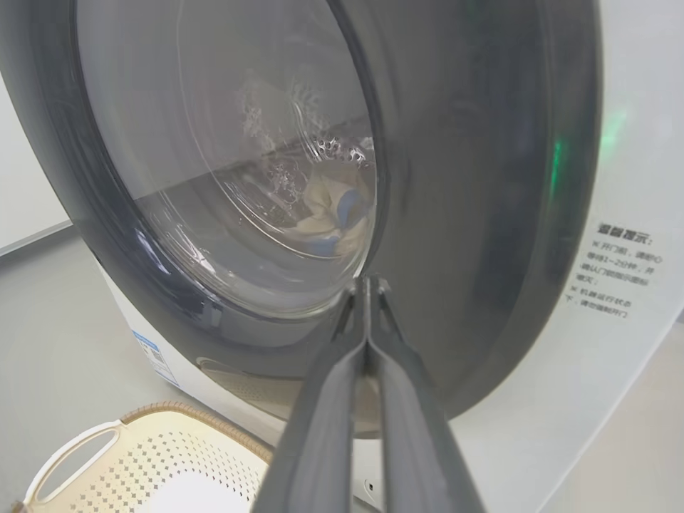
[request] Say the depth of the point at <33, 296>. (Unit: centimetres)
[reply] Approx. 83.3 cm
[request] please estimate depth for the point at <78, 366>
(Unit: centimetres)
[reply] Approx. 64.0 cm
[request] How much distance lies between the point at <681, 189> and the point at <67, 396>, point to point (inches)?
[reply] Approx. 31.7 in
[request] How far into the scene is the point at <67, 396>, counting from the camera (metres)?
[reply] Approx. 0.582 m
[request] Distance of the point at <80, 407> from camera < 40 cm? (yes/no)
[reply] No
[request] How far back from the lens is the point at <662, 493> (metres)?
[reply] Approx. 0.405 m
